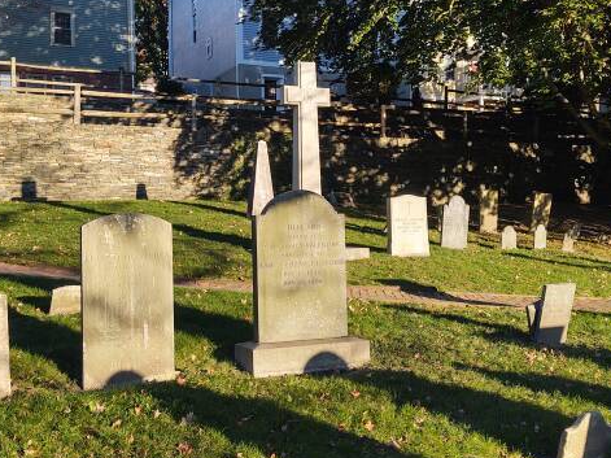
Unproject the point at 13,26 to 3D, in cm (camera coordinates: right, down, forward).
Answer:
(-1267, -877, 3153)

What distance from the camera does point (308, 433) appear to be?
19.1 feet

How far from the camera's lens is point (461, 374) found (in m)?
7.39

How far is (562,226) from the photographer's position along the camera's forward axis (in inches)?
877

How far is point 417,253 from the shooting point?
48.1ft

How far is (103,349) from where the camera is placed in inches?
265

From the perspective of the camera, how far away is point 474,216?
23.6 metres

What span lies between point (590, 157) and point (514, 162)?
3572mm

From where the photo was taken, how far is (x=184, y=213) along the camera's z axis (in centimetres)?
1888

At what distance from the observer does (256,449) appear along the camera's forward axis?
5.51m

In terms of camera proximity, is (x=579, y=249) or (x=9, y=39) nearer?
(x=579, y=249)

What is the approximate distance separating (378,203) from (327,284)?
686 inches

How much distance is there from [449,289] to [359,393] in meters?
5.61

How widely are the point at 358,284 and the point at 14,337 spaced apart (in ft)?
18.4

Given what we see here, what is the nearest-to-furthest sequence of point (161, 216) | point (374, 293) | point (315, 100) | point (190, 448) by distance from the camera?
1. point (190, 448)
2. point (374, 293)
3. point (315, 100)
4. point (161, 216)

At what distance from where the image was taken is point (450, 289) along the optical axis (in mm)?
11981

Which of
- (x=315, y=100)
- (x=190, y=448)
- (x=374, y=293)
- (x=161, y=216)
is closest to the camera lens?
(x=190, y=448)

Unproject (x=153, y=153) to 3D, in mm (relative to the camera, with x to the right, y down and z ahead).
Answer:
(-4504, -2233, 21957)

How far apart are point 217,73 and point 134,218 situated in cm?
3093

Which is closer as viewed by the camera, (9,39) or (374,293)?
(374,293)

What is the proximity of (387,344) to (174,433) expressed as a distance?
320 centimetres

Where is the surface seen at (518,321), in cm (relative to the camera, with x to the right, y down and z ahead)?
(270, 116, 975)

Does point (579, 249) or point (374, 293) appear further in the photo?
point (579, 249)
